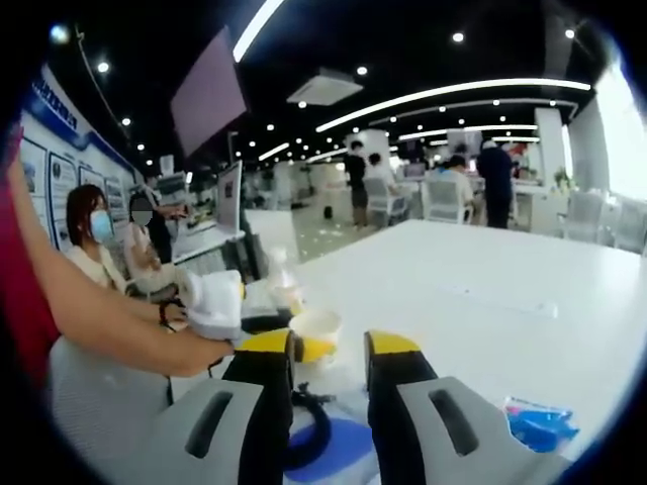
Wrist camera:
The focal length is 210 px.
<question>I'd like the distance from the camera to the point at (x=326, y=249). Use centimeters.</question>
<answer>roughly 328.5 centimeters</answer>
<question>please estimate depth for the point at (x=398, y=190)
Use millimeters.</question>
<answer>roughly 3157 millimeters</answer>
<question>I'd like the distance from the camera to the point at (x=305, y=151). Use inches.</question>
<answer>roughly 194.6 inches</answer>
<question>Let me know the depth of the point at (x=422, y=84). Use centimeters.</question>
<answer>roughly 300.4 centimeters</answer>
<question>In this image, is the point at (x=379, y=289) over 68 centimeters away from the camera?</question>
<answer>no</answer>
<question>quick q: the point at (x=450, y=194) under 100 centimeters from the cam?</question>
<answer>no</answer>
